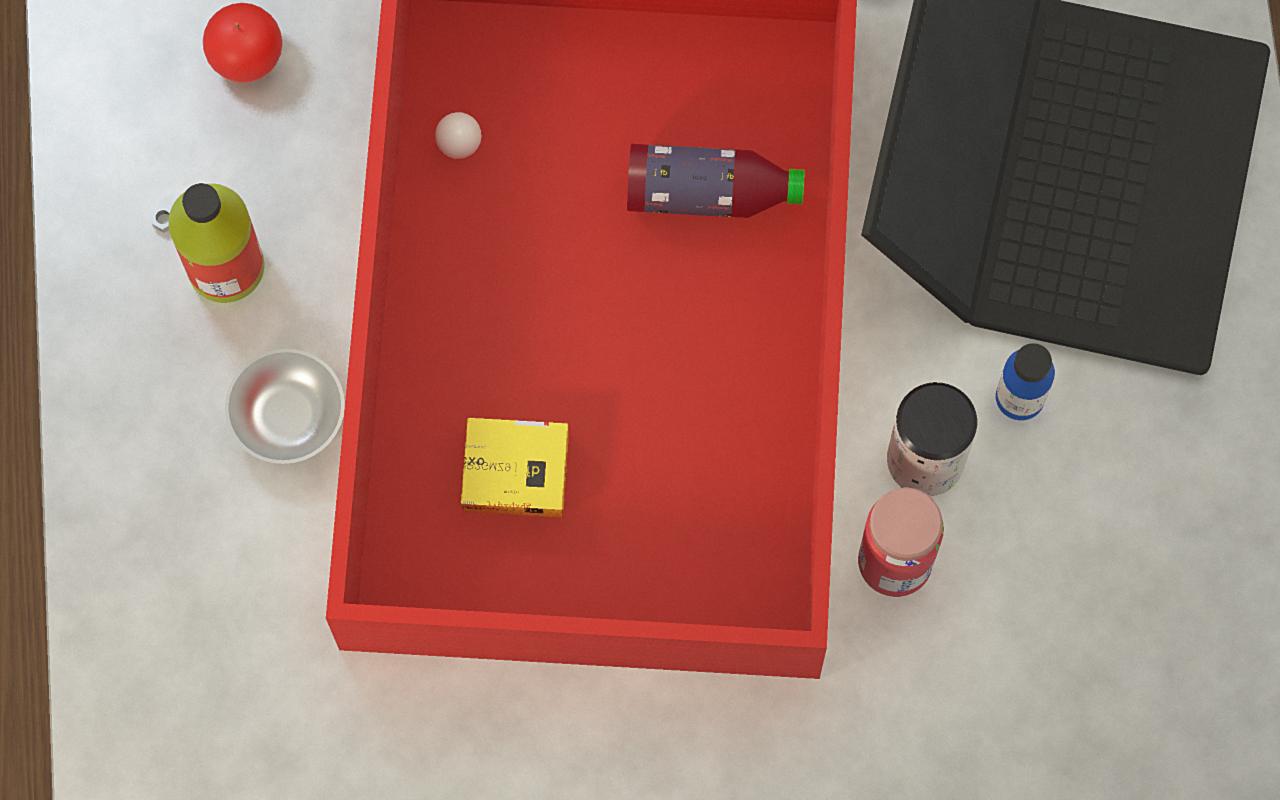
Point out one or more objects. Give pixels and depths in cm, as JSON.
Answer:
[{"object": "nut", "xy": [156, 215], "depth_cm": 287.2}]

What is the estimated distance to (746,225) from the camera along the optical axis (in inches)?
113.09

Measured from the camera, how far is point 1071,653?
9.078 ft

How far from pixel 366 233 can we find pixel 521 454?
0.739ft

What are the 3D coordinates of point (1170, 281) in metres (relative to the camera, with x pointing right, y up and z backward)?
(0.453, 0.101, -2.847)

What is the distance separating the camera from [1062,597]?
9.123ft

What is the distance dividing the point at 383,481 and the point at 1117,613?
0.625m

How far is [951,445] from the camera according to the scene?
8.831 feet

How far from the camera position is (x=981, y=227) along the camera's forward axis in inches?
111.97

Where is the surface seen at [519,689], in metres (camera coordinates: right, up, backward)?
(-0.100, -0.240, -2.760)

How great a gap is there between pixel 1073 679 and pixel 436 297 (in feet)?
2.064

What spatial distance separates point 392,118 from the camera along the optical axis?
2827 millimetres

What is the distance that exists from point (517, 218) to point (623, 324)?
0.436 feet

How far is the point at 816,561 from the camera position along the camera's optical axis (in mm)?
2667

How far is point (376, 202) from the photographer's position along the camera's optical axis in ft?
9.040
